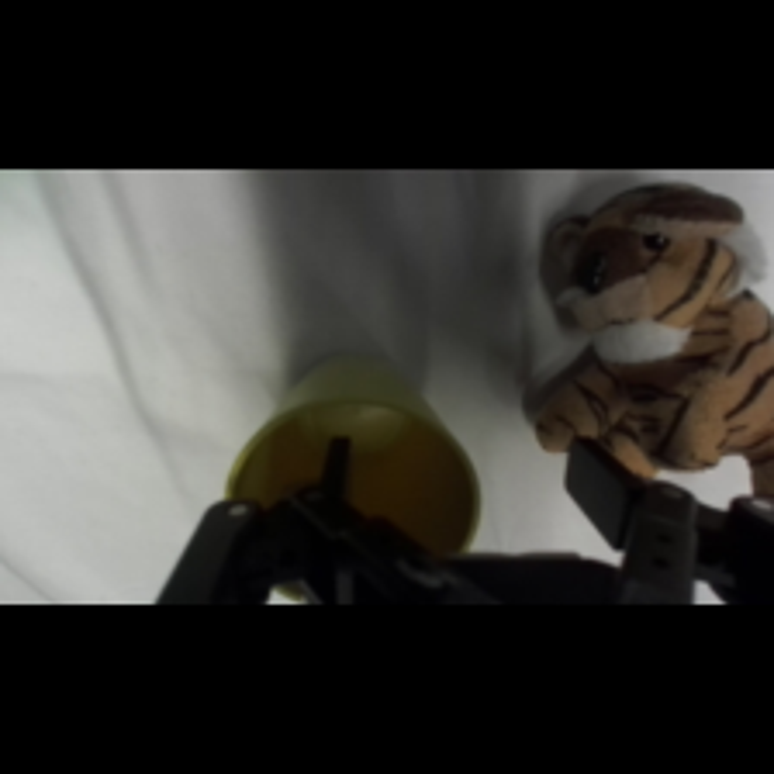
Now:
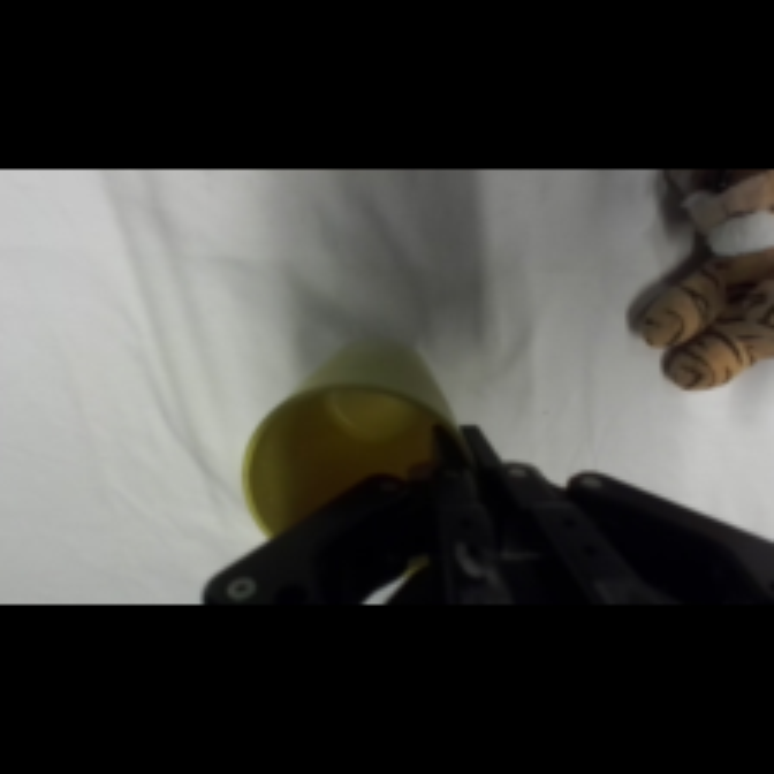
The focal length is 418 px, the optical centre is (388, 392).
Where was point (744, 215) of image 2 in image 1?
[624, 324]
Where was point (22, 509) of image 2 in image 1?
out of view
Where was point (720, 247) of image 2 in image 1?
[604, 353]
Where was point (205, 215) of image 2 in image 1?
out of view
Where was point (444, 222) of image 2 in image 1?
[288, 317]
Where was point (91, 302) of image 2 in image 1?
out of view
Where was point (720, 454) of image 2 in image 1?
hidden
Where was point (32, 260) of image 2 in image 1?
out of view
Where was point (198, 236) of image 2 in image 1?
out of view
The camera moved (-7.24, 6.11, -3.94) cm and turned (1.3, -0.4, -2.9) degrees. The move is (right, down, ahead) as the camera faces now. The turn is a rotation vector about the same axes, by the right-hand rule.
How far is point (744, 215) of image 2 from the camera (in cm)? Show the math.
Same point in image 1: (624, 324)
Lens distortion: small
With the camera's turn undone = (624, 324) rotated by (-1.3, 0.4, 2.9) degrees = (630, 346)
Shift in y = 346 - 215 = 131 px
Pixels from centre = 346 - 392 = -46 px
Depth = (focal length · move down - pixels from centre · move ahead) / shift = (418 · 6.11 - (-46) · (-3.94)) / 131 = (2553.98 - 181.24) / 131 = 2372.74 / 131 = 18.1 cm
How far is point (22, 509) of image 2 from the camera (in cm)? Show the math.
Same point in image 1: out of view, so can't triangulate
Depth ≈ 28.7 cm
